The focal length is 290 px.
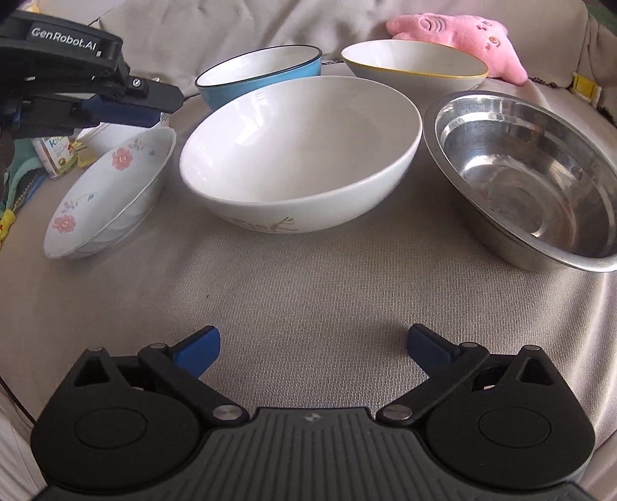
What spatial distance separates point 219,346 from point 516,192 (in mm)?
239

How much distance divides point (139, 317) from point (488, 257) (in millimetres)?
249

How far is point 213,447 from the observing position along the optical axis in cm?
4.4

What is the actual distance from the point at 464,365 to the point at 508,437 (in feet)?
0.11

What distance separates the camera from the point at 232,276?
0.620 feet

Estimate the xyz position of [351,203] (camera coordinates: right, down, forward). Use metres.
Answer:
(0.018, -0.028, 0.142)

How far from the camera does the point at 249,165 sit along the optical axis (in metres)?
0.21

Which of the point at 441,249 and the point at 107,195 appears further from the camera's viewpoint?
the point at 107,195

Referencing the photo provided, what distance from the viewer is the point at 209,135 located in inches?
7.88

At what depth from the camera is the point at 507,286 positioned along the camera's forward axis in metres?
0.16

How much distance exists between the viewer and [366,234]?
19.2cm

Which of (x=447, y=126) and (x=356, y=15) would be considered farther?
(x=356, y=15)

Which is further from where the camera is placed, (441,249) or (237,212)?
(441,249)

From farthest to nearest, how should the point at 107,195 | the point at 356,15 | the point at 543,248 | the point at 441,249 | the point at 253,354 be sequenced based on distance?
the point at 356,15, the point at 107,195, the point at 441,249, the point at 253,354, the point at 543,248

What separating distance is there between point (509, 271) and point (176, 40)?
2.045 ft

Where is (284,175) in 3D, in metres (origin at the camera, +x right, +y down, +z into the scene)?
(-0.023, -0.064, 0.213)

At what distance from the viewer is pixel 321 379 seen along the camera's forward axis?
0.477 feet

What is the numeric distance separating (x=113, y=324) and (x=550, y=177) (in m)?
0.38

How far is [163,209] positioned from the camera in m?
0.24

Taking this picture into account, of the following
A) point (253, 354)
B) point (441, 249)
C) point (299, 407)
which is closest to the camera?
point (299, 407)

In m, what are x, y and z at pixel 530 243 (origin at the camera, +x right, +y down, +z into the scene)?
(0.099, -0.008, 0.106)

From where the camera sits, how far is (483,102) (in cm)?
18.1

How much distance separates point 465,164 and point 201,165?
20.0 centimetres
